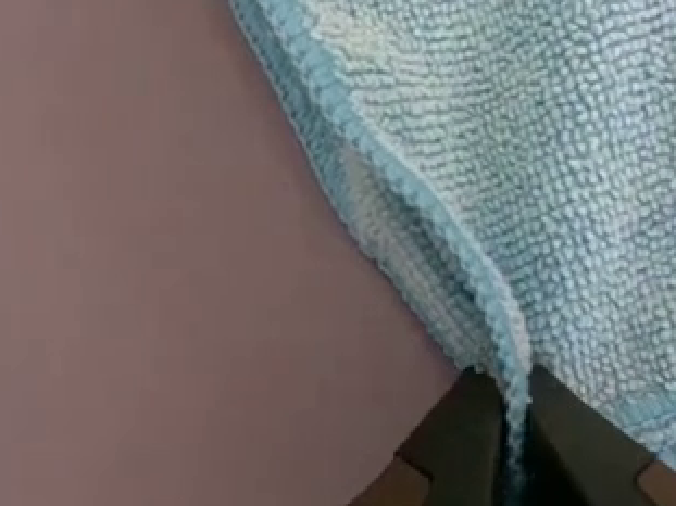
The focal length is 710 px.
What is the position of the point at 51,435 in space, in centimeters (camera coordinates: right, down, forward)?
(-5.6, 3.6, 14.6)

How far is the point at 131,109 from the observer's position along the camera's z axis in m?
0.15

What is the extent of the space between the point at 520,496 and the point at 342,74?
8.1cm

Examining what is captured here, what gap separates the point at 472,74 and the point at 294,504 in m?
0.09

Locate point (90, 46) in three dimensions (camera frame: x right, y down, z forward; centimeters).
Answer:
(-5.2, -4.4, 15.9)

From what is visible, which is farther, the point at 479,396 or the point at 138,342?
the point at 138,342

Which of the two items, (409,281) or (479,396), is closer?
(479,396)

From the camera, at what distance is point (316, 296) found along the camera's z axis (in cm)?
13.9

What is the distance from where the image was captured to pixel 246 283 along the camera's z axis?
0.471 ft

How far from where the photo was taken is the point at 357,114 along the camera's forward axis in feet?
0.42

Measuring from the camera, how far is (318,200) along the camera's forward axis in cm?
14.2

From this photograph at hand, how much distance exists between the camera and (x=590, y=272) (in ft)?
0.39

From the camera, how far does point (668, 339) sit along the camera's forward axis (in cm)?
11.8

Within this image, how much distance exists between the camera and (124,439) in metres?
0.14

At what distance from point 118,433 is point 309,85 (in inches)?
3.02

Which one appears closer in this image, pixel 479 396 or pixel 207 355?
pixel 479 396

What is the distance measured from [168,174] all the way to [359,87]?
0.05m

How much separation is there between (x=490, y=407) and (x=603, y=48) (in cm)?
7.3

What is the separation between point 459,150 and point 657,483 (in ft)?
0.25

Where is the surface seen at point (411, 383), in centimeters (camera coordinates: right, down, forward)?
(1.4, 2.4, 12.9)

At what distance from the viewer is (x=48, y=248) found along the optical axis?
15.5 cm
